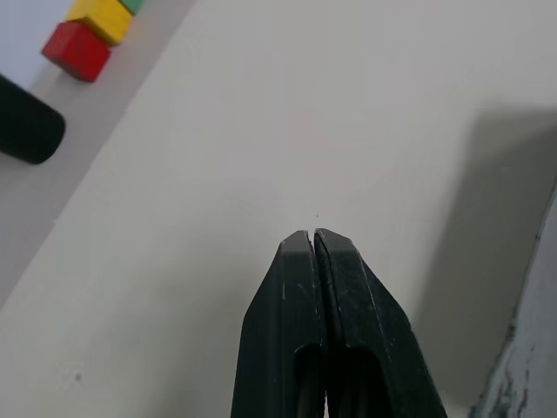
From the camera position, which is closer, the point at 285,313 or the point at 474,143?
the point at 285,313

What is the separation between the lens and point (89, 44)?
35.0 cm

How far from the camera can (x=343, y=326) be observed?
0.061 metres

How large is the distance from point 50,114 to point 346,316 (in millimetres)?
394

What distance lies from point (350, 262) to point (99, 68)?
39.1 centimetres

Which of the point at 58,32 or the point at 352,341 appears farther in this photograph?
the point at 58,32

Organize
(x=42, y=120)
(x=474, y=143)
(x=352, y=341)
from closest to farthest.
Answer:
1. (x=352, y=341)
2. (x=474, y=143)
3. (x=42, y=120)

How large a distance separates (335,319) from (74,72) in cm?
40.9

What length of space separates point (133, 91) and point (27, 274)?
0.629ft

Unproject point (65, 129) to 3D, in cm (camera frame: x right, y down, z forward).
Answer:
(-22.2, -8.6, 35.7)

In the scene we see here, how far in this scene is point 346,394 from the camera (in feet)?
0.206

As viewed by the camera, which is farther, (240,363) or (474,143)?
(474,143)

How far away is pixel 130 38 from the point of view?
36.1cm

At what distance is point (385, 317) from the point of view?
64mm

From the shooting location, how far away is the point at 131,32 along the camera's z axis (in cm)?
36.4

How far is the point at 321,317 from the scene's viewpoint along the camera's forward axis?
2.48 inches

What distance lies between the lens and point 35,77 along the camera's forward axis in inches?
16.64

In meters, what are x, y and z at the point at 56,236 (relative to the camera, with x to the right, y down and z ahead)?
(-0.196, 0.023, 0.301)

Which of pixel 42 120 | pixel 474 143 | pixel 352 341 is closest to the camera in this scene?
pixel 352 341

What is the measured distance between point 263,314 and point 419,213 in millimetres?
130

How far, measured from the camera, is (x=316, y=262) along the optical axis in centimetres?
7.7

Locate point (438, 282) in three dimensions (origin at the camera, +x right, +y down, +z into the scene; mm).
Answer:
(74, 33, 157)
